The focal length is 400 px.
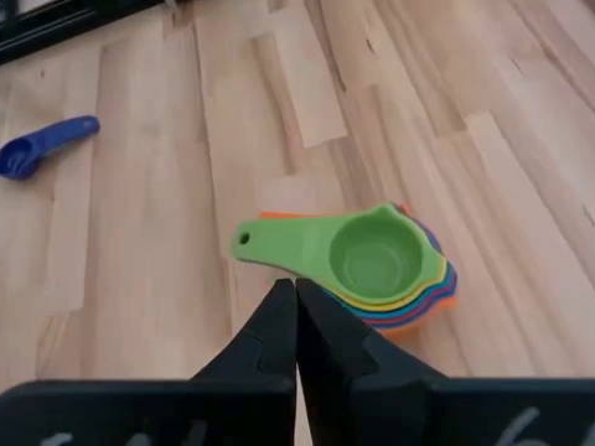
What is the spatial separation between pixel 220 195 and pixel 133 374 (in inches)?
6.87

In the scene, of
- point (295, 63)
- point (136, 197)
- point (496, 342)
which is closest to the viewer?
point (496, 342)

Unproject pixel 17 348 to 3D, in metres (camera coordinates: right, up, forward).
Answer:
(-0.260, -0.117, 0.346)

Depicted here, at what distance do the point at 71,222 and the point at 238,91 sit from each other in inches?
8.93

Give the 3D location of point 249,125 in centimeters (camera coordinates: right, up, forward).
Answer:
(-5.0, 10.0, 40.8)

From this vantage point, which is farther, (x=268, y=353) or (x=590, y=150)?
(x=590, y=150)

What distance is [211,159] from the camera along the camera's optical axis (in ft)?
1.31

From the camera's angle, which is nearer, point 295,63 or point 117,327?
point 117,327

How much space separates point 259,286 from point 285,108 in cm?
18.8

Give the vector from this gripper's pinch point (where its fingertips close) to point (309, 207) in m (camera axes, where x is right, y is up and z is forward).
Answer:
(0.009, 0.032, 0.245)

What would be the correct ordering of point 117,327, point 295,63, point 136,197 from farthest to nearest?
point 295,63 → point 136,197 → point 117,327

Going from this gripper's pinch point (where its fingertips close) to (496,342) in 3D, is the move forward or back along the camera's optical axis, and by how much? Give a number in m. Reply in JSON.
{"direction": "forward", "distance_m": 0.174}

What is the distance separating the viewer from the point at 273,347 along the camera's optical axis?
0.219 feet

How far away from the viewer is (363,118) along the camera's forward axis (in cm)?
38.5

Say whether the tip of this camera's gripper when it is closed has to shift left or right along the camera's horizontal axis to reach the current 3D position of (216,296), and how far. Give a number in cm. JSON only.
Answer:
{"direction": "left", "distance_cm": 6.9}

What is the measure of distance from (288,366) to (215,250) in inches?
11.85

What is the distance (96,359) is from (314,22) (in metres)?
0.41

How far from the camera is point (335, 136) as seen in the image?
0.38 metres

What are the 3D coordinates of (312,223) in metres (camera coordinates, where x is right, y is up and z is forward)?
(0.010, 0.000, 0.270)

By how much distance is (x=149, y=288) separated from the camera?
1.143ft

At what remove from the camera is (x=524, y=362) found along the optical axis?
27.5 centimetres

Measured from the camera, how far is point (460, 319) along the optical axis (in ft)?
0.96

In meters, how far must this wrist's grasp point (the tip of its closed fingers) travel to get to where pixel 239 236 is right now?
0.19

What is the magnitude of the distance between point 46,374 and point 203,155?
249mm

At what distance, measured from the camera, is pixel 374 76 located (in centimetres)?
40.5

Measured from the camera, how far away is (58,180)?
0.43 m

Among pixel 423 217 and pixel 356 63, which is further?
pixel 356 63
